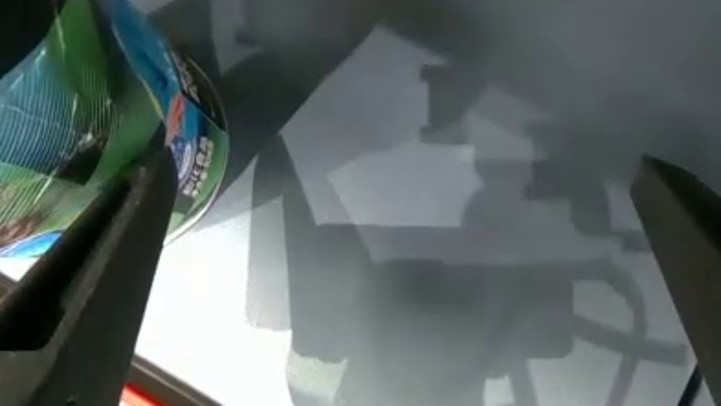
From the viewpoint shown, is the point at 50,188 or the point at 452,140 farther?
the point at 452,140

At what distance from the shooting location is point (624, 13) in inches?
7.96

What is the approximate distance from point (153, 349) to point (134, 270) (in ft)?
0.339

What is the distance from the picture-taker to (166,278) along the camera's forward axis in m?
0.194

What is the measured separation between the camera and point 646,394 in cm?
18.8

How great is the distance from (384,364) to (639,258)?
0.289 feet

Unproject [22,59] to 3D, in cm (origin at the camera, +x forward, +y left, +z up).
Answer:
(8.0, 4.5, 1.9)

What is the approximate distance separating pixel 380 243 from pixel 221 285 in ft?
0.172

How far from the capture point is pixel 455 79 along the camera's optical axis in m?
0.199

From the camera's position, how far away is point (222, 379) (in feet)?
0.627

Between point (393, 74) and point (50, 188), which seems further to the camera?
point (393, 74)

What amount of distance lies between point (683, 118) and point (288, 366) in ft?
0.497

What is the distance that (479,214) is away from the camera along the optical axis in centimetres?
19.5

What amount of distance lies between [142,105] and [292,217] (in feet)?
0.264

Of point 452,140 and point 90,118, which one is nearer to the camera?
point 90,118

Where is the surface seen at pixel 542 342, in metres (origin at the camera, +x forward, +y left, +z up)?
(0.189, -0.057, -0.043)

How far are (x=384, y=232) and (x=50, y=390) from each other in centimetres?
13.0

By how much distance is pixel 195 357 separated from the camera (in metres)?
0.192

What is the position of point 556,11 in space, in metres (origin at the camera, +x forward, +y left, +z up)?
(0.202, -0.067, 0.065)

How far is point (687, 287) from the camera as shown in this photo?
10.2 centimetres

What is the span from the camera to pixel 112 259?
91mm
